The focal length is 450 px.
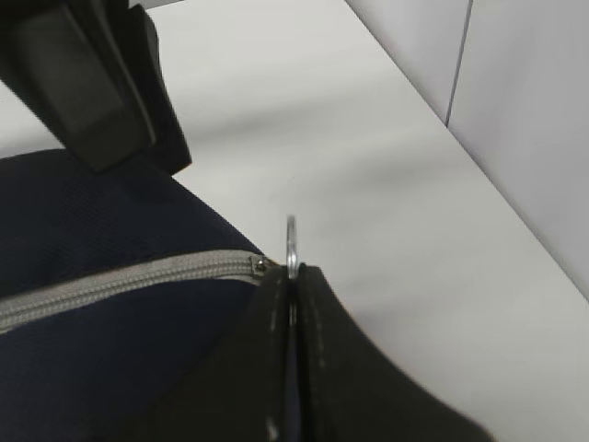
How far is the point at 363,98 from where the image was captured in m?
0.502

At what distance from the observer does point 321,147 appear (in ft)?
1.495

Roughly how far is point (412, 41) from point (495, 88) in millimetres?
161

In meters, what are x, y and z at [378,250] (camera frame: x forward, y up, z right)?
(0.362, -0.037, 0.066)

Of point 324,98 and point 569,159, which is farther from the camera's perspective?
point 324,98

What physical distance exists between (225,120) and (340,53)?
0.177 metres

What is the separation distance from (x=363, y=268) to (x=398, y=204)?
7.5 cm

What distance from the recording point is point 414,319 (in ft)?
1.042

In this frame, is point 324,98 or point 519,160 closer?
point 519,160

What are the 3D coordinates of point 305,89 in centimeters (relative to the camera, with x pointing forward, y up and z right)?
(52.7, 13.3, 0.9)

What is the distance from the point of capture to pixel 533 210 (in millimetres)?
358

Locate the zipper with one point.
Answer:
[139,275]

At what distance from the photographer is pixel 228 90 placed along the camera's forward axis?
545 millimetres

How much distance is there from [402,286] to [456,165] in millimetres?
143

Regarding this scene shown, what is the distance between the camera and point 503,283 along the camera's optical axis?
0.331 metres

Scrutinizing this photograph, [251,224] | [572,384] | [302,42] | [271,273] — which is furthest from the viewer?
[302,42]

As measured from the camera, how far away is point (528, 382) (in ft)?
0.932

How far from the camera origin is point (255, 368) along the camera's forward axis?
74mm
